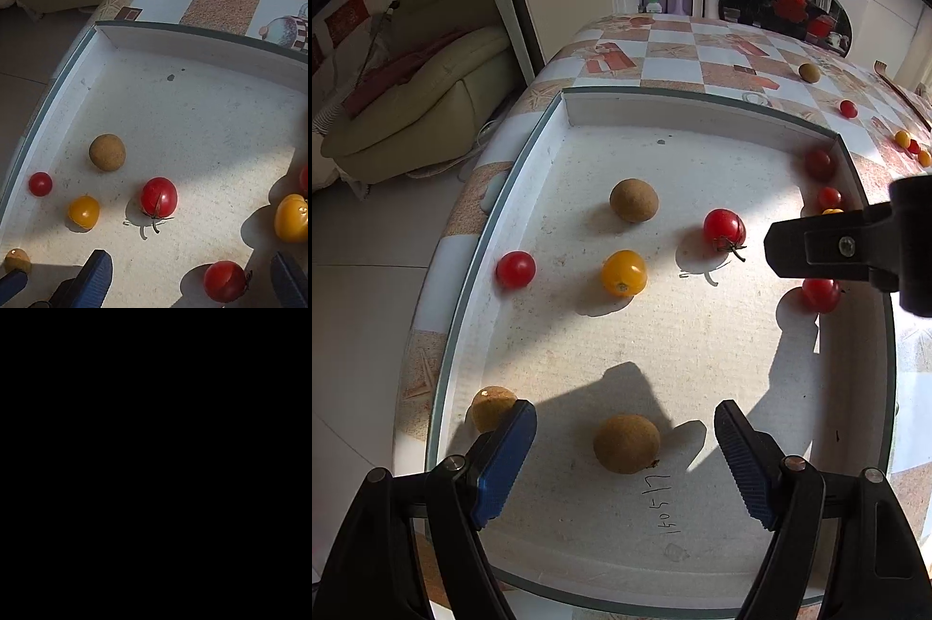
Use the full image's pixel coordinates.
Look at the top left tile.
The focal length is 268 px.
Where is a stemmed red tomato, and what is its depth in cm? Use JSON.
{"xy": [159, 196], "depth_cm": 14.8}
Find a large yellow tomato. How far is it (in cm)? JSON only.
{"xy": [296, 219], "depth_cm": 12.2}
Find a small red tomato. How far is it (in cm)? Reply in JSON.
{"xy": [40, 184], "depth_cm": 18.9}
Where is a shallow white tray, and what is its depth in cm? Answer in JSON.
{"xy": [232, 49], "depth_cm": 15.2}
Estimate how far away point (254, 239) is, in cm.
14.7
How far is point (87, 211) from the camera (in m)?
0.17
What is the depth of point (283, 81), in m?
0.16
